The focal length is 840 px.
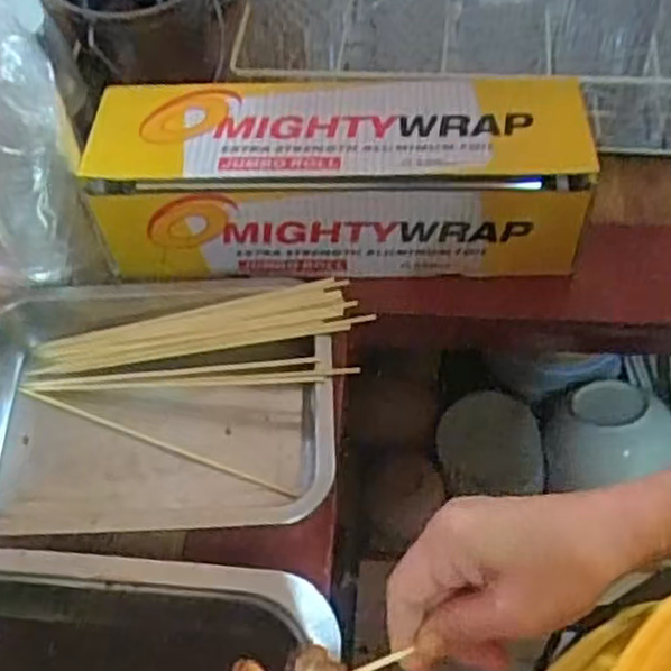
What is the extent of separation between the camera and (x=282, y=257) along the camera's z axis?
0.649 meters

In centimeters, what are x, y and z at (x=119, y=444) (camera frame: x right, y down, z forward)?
(-15.2, 7.7, 59.7)

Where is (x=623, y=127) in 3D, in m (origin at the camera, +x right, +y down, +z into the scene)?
(0.251, -0.182, 0.726)

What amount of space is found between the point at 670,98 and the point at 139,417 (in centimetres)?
50.6

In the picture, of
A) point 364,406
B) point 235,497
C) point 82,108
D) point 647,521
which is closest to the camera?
point 647,521

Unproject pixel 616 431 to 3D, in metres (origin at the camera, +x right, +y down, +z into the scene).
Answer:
(0.370, 0.125, 1.106)

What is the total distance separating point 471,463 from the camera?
3.955 ft

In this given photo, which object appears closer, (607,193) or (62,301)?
(62,301)

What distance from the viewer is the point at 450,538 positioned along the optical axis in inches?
15.37

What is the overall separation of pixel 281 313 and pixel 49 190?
0.578 ft

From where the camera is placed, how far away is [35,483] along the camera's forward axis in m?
0.585

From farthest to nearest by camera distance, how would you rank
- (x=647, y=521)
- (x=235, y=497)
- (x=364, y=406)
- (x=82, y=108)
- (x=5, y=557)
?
(x=364, y=406), (x=82, y=108), (x=235, y=497), (x=5, y=557), (x=647, y=521)

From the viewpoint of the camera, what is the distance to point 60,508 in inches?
22.74

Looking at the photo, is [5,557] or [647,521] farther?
[5,557]

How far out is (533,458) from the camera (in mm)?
1202

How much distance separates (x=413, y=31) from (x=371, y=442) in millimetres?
691

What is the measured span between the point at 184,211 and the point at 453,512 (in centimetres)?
31.8

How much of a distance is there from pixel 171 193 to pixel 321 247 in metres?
0.120

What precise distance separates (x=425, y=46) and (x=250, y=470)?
1.155 ft

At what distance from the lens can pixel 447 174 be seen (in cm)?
58.0

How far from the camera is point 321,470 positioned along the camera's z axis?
0.543 m

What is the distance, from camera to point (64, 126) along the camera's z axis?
0.561 meters

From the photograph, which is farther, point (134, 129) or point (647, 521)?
point (134, 129)
